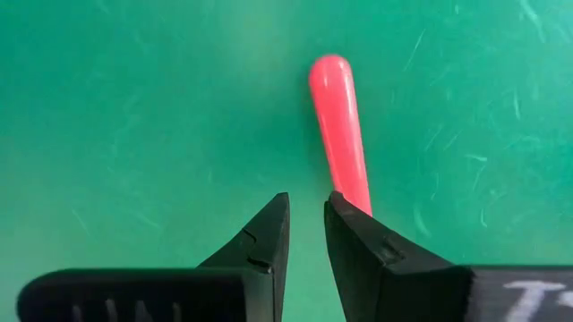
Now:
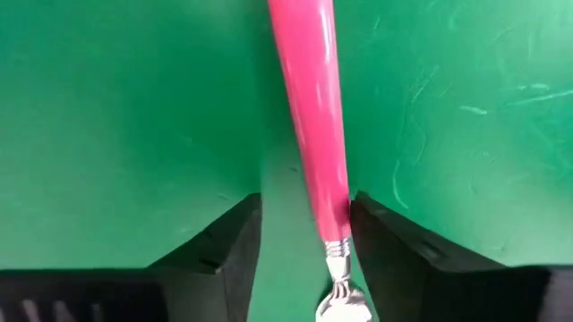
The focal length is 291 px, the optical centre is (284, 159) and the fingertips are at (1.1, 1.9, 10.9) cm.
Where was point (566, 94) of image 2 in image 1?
[553, 145]
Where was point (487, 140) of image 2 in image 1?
[491, 181]
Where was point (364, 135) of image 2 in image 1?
[390, 176]
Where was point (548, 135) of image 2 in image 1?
[544, 177]
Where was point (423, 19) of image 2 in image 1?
[426, 94]
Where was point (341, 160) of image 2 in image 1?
[362, 185]
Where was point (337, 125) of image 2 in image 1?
[359, 159]
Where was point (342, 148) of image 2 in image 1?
[363, 176]
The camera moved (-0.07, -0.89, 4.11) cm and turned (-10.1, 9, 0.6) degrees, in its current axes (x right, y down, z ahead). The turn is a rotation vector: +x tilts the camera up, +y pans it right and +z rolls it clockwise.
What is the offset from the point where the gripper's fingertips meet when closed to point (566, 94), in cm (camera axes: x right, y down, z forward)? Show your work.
Match in image 1: (553, 145)
Lens distortion: small
Corrected for the turn = (553, 145) rotated by (10.1, -9, -0.6) degrees = (483, 95)
Disparity in x = 483 - 566 = -83 px
Pixels from centre = 483 - 284 = 199 px
Depth = (focal length × move right - pixels from centre × move ahead) / disparity = (291 × (-0.07) - 199 × 4.11) / (-83) = (-20.37 - 817.89) / (-83) = -838.26 / (-83) = 10.1 cm
Right of the camera = (x - centre x) × depth / focal length = (566 - 284) × 10.1 / 291 = 9.8 cm
Down from the camera = (y - centre y) × depth / focal length = (94 - 159) × 10.1 / 291 = -2.3 cm
Offset = (right, down, depth) - fingertips = (9.8, -2.3, 10.1) - (1.1, 1.9, 10.9) = (8.7, -4.2, -0.8) cm
Would closing now pinch that exact spot? no
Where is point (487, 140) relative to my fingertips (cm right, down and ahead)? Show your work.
Match in image 1: (491, 181)
Lens distortion: small
Corrected for the turn = (491, 181) rotated by (10.1, -9, -0.6) degrees = (429, 128)
Disparity in x = 429 - 487 = -58 px
Pixels from centre = 429 - 284 = 145 px
Depth = (focal length × move right - pixels from centre × move ahead) / disparity = (291 × (-0.07) - 145 × 4.11) / (-58) = (-20.37 - 595.95) / (-58) = -616.32 / (-58) = 10.6 cm
Right of the camera = (x - centre x) × depth / focal length = (487 - 284) × 10.6 / 291 = 7.4 cm
Down from the camera = (y - centre y) × depth / focal length = (140 - 159) × 10.6 / 291 = -0.7 cm
Offset = (right, down, depth) - fingertips = (7.4, -0.7, 10.6) - (1.1, 1.9, 10.9) = (6.3, -2.6, -0.3) cm
Would closing now pinch that exact spot? no
